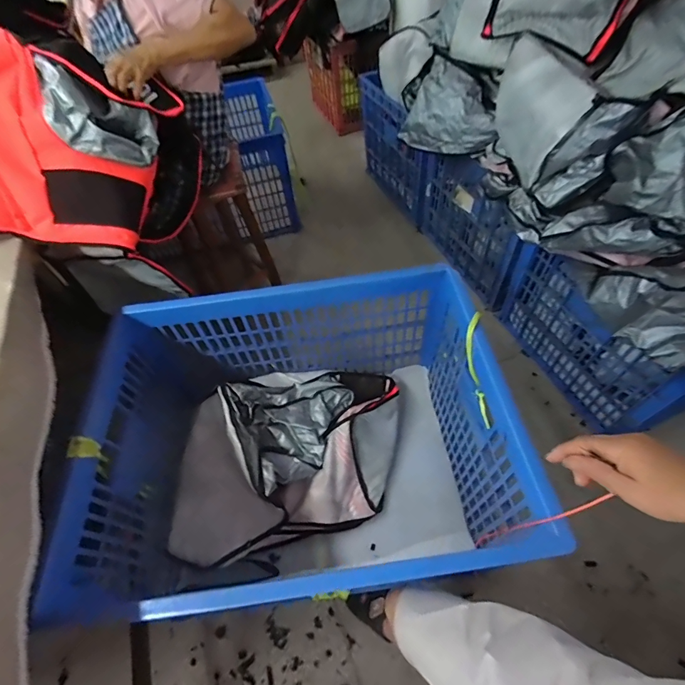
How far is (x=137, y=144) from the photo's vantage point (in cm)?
84.2

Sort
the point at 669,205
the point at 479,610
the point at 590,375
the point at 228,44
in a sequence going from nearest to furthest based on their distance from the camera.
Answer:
the point at 479,610 < the point at 669,205 < the point at 228,44 < the point at 590,375

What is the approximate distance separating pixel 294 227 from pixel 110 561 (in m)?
1.486

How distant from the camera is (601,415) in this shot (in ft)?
3.904

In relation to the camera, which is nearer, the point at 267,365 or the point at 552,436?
the point at 267,365

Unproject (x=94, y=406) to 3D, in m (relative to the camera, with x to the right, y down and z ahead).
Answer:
(-0.524, 0.135, 0.797)

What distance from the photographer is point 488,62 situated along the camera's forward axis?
44.41 inches

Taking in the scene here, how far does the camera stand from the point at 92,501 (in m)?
0.699

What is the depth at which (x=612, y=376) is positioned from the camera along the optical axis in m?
1.131

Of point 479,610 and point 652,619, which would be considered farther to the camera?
point 652,619

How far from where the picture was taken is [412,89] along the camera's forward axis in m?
1.390

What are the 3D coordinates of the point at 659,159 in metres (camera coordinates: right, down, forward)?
(0.625, -0.362, 0.746)

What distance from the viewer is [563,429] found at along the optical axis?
1211 millimetres

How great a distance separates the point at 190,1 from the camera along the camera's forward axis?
32.52 inches

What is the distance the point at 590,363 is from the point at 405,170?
3.570 feet

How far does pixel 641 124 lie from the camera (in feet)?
2.677

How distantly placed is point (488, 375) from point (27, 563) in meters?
0.781

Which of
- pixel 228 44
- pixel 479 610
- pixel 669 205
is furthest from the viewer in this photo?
pixel 228 44

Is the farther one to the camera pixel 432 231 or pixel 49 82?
pixel 432 231

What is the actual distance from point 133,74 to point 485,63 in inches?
38.60

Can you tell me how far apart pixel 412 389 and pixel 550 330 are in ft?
1.664

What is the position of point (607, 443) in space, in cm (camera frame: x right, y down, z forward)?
(28.3, 10.8, 40.3)

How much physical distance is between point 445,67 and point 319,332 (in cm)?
91.5
